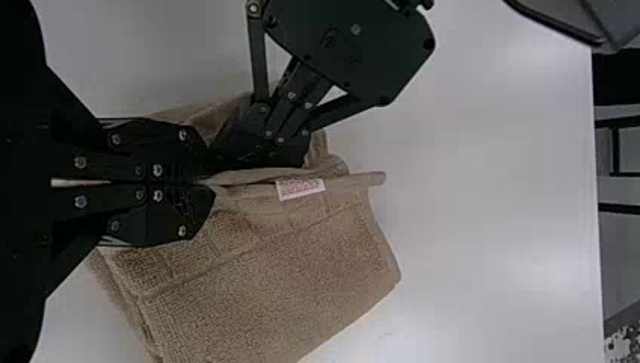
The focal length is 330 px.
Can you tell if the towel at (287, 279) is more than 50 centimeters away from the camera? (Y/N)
N
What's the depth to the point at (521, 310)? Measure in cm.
43.4 centimeters or so.
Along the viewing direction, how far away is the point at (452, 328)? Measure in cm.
Maybe 37.9 centimeters.
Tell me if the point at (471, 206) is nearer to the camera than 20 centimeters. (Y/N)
N
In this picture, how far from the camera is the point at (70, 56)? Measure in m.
Maybe 0.223 meters.
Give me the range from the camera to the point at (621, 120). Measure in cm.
Maybe 115.8 centimeters.
